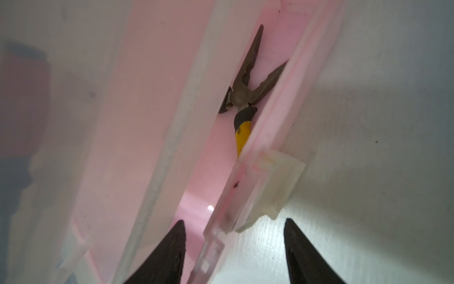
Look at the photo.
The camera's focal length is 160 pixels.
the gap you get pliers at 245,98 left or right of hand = right
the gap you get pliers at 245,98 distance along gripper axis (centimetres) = 8
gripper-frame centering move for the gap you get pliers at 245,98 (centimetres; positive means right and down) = [1, -6]
